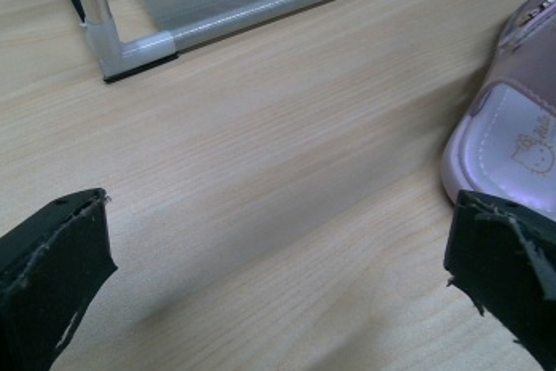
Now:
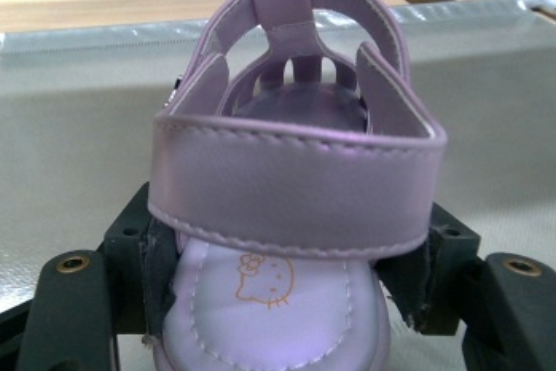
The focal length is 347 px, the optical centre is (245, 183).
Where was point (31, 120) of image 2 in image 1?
out of view
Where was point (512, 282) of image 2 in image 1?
on the gripper
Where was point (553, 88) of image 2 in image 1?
out of view
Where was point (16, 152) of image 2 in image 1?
out of view
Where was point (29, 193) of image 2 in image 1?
out of view
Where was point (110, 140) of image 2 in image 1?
out of view
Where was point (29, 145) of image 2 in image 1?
out of view
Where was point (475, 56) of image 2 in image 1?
out of view
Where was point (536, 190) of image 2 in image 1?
out of view
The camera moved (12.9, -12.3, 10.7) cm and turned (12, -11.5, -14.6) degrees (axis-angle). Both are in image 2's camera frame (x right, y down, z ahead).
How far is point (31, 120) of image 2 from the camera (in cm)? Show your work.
Same point in image 1: out of view, so can't triangulate
Estimated depth ≈ 19.0 cm
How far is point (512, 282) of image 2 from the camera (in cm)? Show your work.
Same point in image 1: it moves with the camera, so can't triangulate
Estimated depth ≈ 5.9 cm
